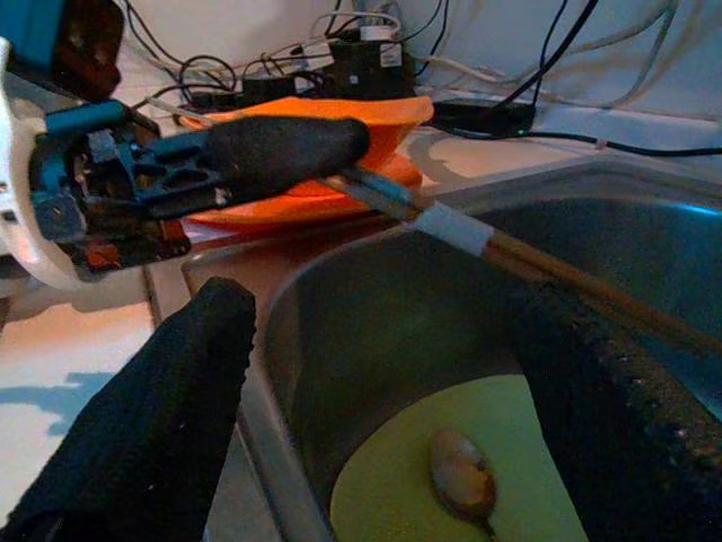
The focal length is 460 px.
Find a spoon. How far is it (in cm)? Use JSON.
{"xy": [465, 484], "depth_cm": 29.8}
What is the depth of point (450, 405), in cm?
36.6
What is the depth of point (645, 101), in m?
0.430
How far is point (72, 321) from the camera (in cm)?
23.3
